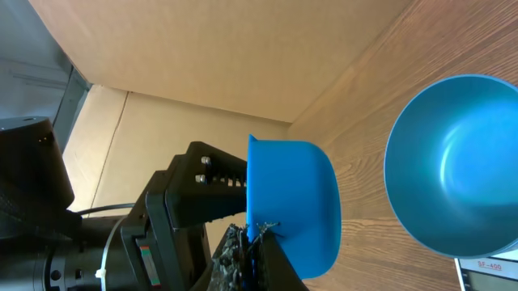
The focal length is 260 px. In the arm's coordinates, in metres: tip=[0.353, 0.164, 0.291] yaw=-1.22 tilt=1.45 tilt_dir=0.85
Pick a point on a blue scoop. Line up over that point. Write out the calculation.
Blue scoop: at (292, 187)
Where the gripper would land: (304, 244)
Error right in the picture ~ 0.006 m (as if seen from straight overhead; perspective puts the point's pixel left of the landing spot)
Error up in the picture ~ 0.020 m
Picture right, in the arm's axes = (cos(yaw), sin(yaw)) = (cos(-1.22), sin(-1.22)) = (0.344, -0.939)
Picture up, in the arm's axes = (-sin(yaw), cos(yaw)) = (0.939, 0.344)
Move = error right * picture right + error up * picture up = 0.006 * (0.344, -0.939) + 0.020 * (0.939, 0.344) = (0.021, 0.001) m
Target = tip + move = (0.353, 0.164) + (0.021, 0.001) = (0.374, 0.165) m
Length of the move = sqrt(0.021**2 + 0.001**2) = 0.021 m
Lined up already (within 0.02 m)? 0.021 >= 0.02, so no
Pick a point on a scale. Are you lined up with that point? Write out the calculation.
Scale: at (488, 274)
Where the gripper would land: (304, 244)
Error right in the picture ~ -0.133 m (as if seen from straight overhead; perspective puts the point's pixel right of the landing spot)
Error up in the picture ~ 0.025 m (as if seen from straight overhead; perspective puts the point's pixel below the landing spot)
Picture right, in the arm's axes = (cos(yaw), sin(yaw)) = (cos(-1.22), sin(-1.22)) = (0.344, -0.939)
Picture up, in the arm's axes = (-sin(yaw), cos(yaw)) = (0.939, 0.344)
Move = error right * picture right + error up * picture up = -0.133 * (0.344, -0.939) + 0.025 * (0.939, 0.344) = (-0.022, 0.133) m
Target = tip + move = (0.353, 0.164) + (-0.022, 0.133) = (0.331, 0.297) m
Length of the move = sqrt((-0.022)**2 + 0.133**2) = 0.135 m
Lined up (within 0.02 m)? 0.135 >= 0.02, so no
